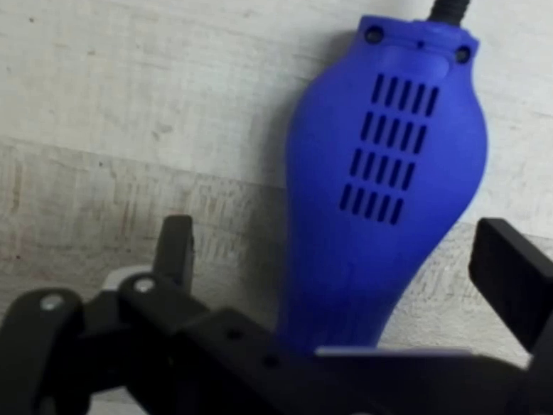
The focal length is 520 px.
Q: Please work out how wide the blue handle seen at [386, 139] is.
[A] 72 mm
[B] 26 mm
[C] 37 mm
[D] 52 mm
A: D
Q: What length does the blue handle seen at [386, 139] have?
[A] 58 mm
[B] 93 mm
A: B
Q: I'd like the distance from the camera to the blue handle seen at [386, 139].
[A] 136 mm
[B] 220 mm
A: A
